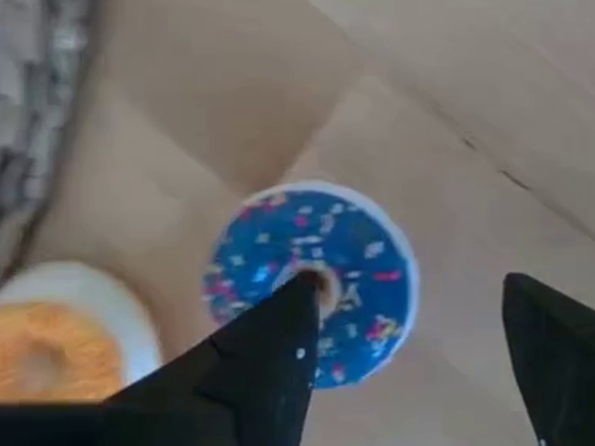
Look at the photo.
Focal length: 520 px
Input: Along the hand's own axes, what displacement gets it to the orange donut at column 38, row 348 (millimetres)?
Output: left by 95, down by 20 and forward by 11
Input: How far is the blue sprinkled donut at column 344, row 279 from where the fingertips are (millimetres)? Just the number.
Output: 18
